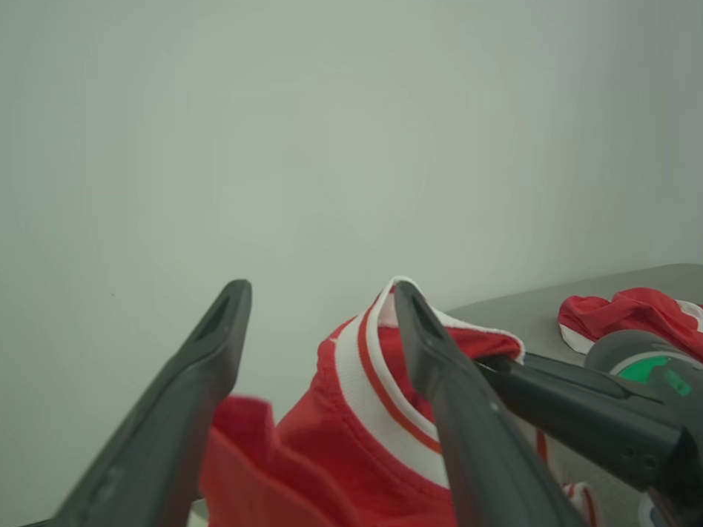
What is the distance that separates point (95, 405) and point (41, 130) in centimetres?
39.8

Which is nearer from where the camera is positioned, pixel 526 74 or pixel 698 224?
pixel 526 74

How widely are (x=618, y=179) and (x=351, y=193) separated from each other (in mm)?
683

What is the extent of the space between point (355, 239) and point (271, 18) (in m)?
0.342

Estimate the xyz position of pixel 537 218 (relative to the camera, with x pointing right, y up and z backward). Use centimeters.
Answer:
(39.9, 9.7, -80.9)

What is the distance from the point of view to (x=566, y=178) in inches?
31.74

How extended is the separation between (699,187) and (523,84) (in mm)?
805

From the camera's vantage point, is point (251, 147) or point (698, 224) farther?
point (698, 224)

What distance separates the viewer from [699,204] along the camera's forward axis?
111.1 centimetres

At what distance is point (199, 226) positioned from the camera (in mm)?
508

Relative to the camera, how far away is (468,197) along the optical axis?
0.711m

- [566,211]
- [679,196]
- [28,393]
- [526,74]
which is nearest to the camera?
[28,393]

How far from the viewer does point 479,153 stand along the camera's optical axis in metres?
0.687

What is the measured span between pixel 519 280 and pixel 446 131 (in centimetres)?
40.3

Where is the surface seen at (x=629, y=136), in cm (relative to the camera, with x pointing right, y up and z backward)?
(62.0, 28.4, -84.3)

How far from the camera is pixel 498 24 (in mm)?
612

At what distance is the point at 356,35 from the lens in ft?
1.688

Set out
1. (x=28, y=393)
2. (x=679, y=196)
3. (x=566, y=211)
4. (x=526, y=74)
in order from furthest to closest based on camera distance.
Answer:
1. (x=679, y=196)
2. (x=566, y=211)
3. (x=526, y=74)
4. (x=28, y=393)

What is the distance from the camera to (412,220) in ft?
2.208

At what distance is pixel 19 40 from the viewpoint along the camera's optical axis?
1.131 feet

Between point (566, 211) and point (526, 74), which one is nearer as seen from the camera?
point (526, 74)

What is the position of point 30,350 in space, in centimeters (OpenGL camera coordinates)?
(-44.4, -12.0, -44.5)

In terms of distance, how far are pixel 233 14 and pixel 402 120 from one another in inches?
11.30
